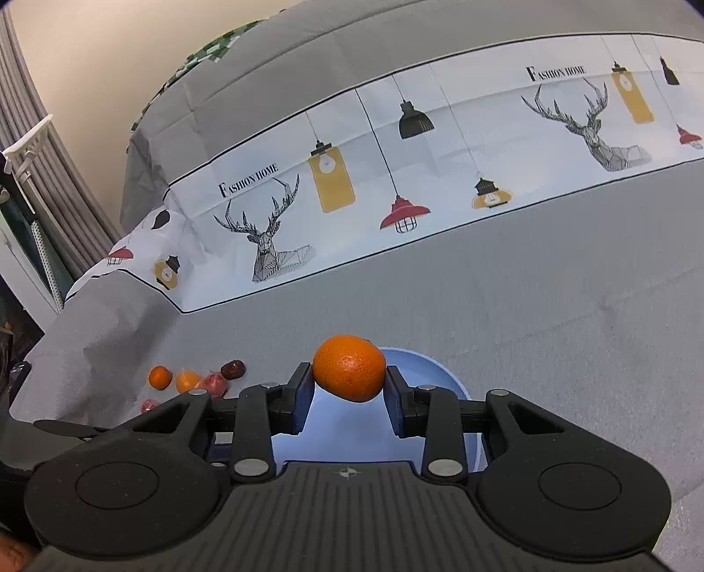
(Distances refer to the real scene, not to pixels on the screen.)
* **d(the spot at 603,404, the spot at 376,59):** 23.0 in
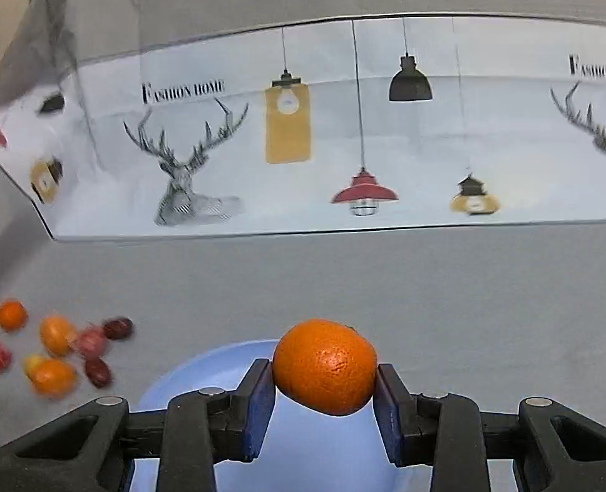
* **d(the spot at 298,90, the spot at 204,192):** 7.5 in
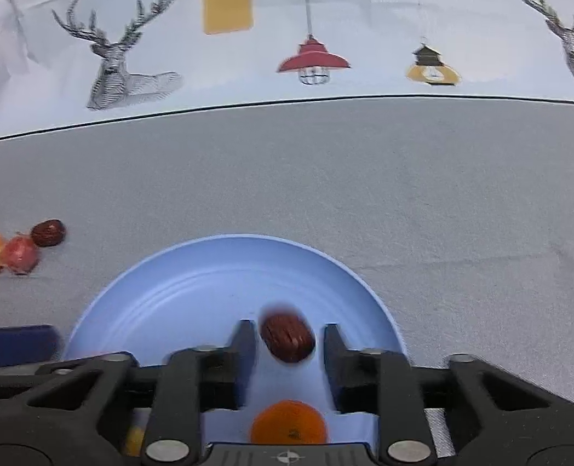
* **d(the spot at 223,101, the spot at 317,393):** 12.8 in
